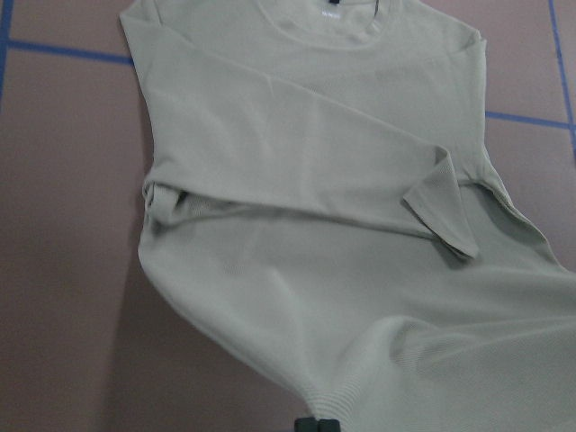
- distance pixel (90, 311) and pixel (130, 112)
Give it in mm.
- 213mm
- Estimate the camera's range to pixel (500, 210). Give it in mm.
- 592mm
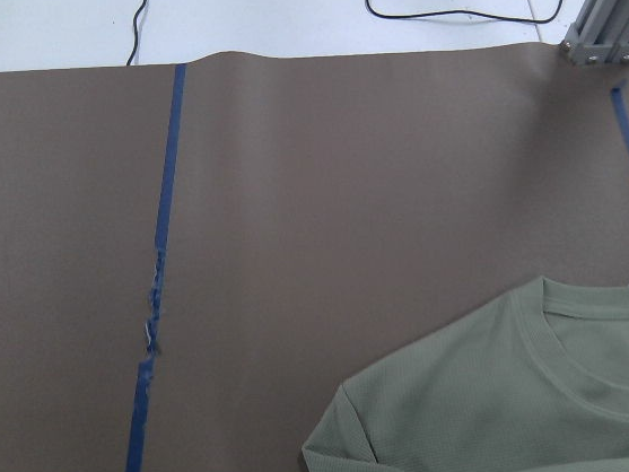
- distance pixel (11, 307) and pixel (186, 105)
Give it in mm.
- 223mm
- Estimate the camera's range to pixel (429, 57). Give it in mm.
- 500mm
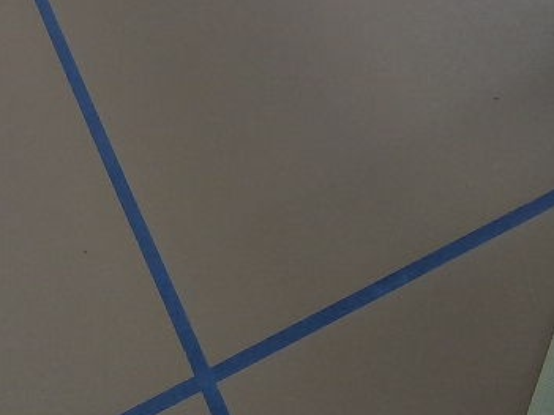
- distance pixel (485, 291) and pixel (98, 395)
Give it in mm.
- 246mm
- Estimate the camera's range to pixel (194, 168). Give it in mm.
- 508mm
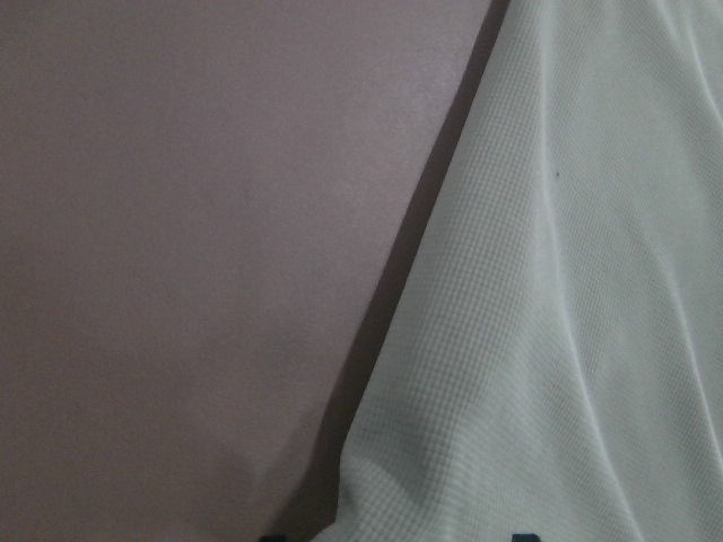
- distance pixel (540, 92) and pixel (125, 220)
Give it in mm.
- 165mm
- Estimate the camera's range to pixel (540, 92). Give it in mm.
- 215mm
